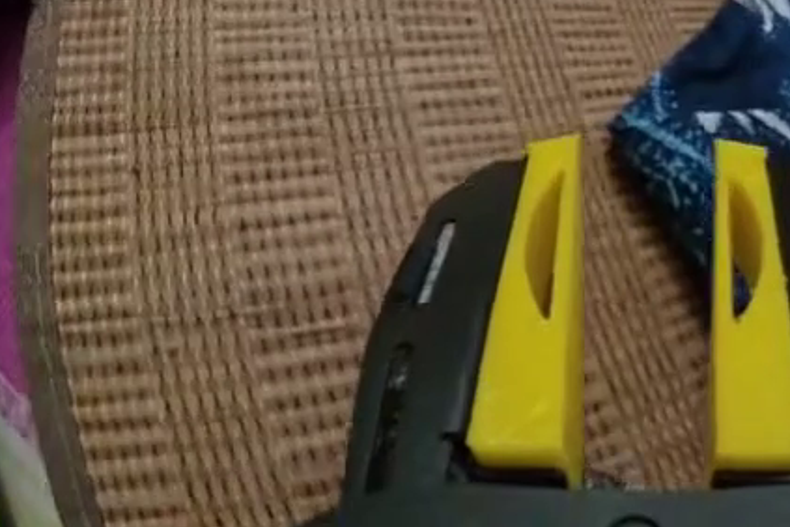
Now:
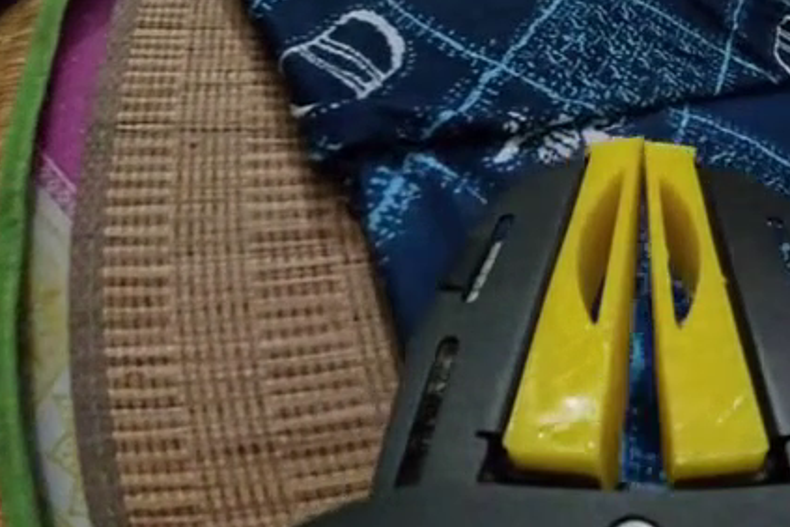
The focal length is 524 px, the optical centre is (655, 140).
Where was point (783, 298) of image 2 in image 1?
on the gripper
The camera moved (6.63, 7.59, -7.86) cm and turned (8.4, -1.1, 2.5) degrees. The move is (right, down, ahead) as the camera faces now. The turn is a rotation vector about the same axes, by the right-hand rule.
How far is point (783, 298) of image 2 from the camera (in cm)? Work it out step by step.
Same point in image 1: it moves with the camera, so can't triangulate
Depth: about 8.2 cm
